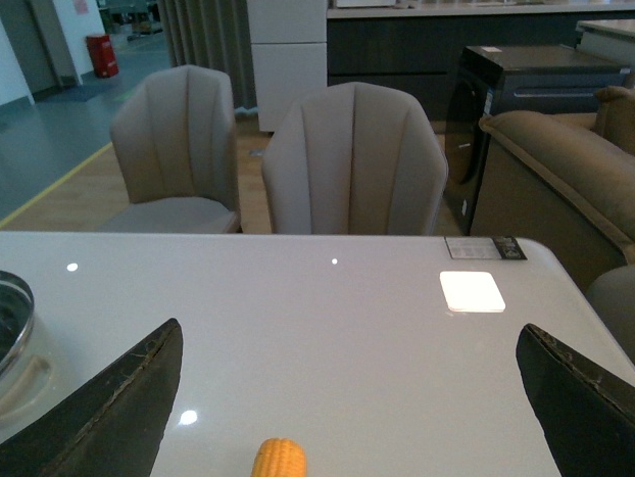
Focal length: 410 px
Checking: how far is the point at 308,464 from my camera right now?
about 41.4 cm
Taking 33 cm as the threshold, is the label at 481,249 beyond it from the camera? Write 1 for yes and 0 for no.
1
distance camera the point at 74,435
about 6.3 cm
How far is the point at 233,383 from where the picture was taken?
about 51.3 cm
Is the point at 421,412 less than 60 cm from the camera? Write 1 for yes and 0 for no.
1
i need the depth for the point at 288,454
about 37.1 cm
